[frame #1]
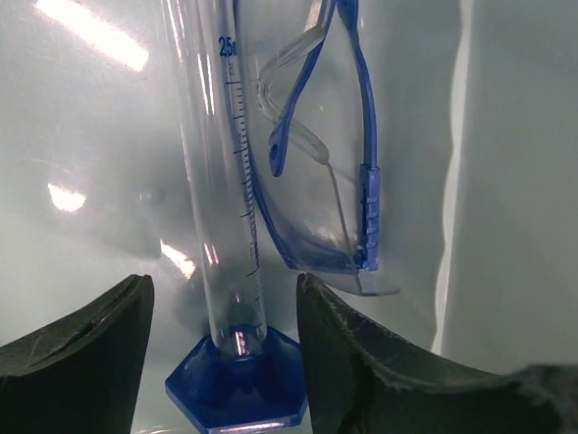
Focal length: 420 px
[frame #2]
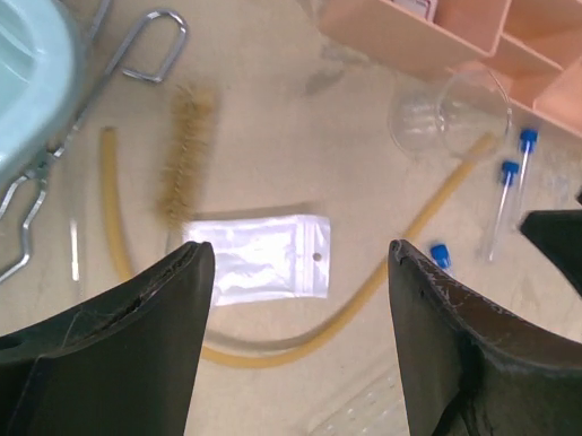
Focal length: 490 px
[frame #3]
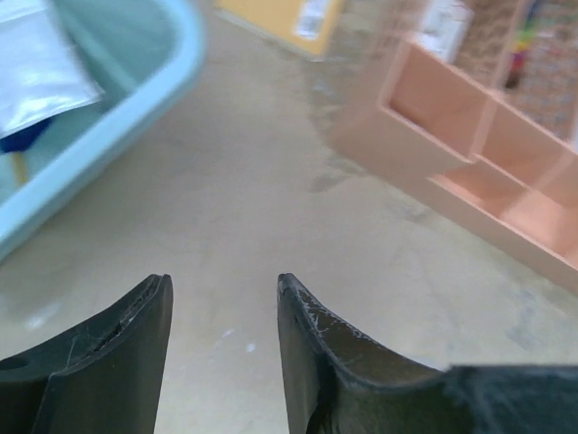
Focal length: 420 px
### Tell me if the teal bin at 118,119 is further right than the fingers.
no

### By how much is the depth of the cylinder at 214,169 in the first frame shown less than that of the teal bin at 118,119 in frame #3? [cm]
5.5

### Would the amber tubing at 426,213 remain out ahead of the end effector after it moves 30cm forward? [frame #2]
no

